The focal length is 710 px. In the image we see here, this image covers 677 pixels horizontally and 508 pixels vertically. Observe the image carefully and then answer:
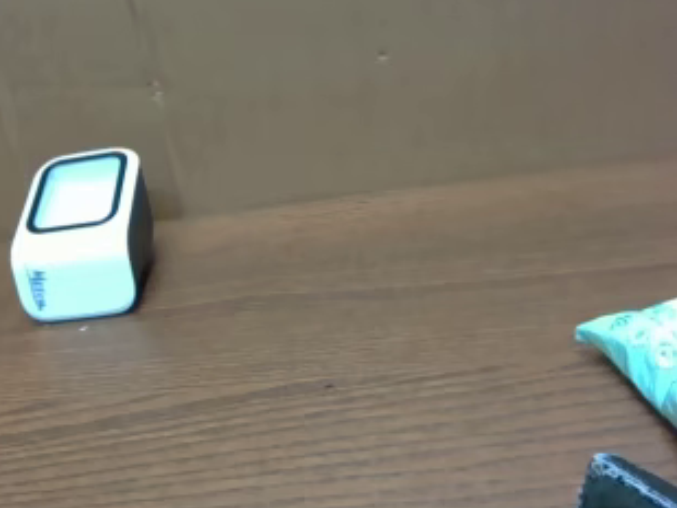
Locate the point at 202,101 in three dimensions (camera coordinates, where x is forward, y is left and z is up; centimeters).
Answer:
(59.6, 11.7, 13.1)

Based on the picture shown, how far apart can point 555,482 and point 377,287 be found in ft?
0.628

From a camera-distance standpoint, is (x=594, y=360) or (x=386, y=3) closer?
(x=594, y=360)

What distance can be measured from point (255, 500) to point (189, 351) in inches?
5.44

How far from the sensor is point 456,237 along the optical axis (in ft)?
1.780

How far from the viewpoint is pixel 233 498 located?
0.340 meters

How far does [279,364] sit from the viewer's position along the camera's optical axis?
0.429 meters

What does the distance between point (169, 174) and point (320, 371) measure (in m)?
0.285

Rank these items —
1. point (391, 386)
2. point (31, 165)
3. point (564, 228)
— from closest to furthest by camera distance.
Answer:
point (391, 386) < point (564, 228) < point (31, 165)

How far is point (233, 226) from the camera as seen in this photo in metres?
0.610

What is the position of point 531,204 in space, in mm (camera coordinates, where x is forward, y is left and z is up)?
(574, -145, 38)

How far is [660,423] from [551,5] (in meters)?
0.339

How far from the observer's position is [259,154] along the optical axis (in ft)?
2.026

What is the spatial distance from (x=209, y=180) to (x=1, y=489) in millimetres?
337

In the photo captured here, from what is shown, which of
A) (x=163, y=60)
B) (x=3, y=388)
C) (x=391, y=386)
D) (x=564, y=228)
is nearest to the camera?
(x=391, y=386)

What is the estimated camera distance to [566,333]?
1.397 feet

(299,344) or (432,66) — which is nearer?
(299,344)

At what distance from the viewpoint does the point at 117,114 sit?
0.600m

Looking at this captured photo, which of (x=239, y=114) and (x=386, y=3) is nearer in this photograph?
(x=386, y=3)

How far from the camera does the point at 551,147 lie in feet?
2.017

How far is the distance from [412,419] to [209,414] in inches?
4.38

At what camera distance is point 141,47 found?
1.883 ft

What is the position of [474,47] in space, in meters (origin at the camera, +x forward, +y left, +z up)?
(0.577, -0.104, 0.164)
